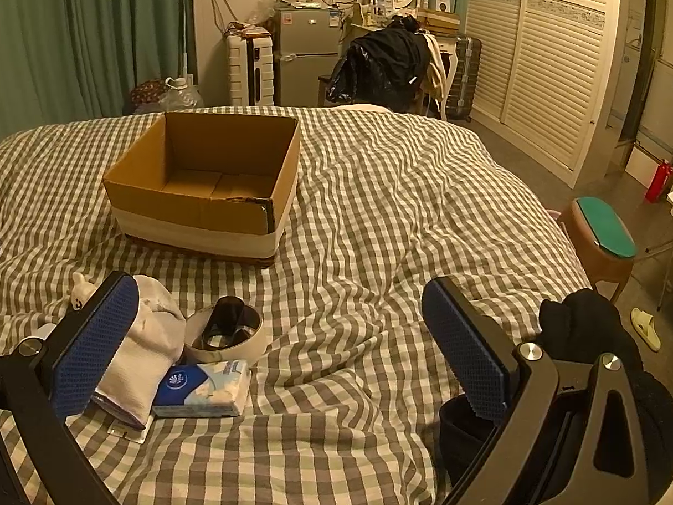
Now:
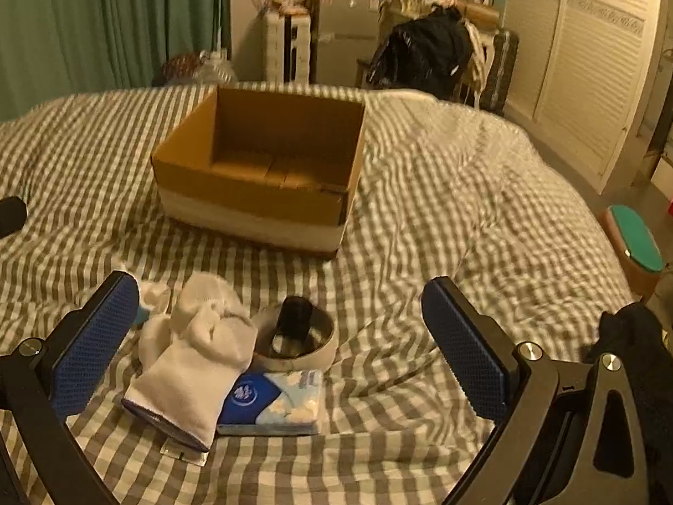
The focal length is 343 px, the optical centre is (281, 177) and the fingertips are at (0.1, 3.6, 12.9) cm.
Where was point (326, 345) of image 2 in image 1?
[251, 338]
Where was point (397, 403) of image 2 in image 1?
[318, 391]
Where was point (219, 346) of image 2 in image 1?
[149, 335]
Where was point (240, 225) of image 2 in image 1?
[185, 238]
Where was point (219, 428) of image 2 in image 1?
[155, 409]
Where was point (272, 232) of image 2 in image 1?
[213, 243]
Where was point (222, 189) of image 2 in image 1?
[168, 206]
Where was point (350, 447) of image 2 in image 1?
[263, 424]
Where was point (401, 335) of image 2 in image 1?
[329, 331]
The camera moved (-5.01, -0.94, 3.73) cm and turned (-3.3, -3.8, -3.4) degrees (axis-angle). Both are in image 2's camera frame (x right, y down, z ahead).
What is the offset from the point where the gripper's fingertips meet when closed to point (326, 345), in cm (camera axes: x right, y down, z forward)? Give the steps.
Match in image 1: (251, 338)
Lens distortion: too large to triangulate
Estimated depth ≈ 24.2 cm
Right of the camera ≈ 3.5 cm
Down from the camera ≈ 13.1 cm
From the fingertips = (right, down, depth) - fingertips = (3.5, 13.1, 24.2) - (0.1, 3.6, 12.9) = (3.4, 9.5, 11.3) cm
If I closed now, would that point be between the fingertips? no
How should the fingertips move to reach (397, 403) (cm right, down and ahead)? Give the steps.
Match in image 1: (318, 391)
Lens distortion: too large to triangulate
Estimated depth ≈ 20.1 cm
Right of the camera ≈ 8.5 cm
Down from the camera ≈ 16.6 cm
From the fingertips = (right, down, depth) - fingertips = (8.5, 16.6, 20.1) - (0.1, 3.6, 12.9) = (8.4, 13.0, 7.2) cm
If I closed now, would that point be between the fingertips? no
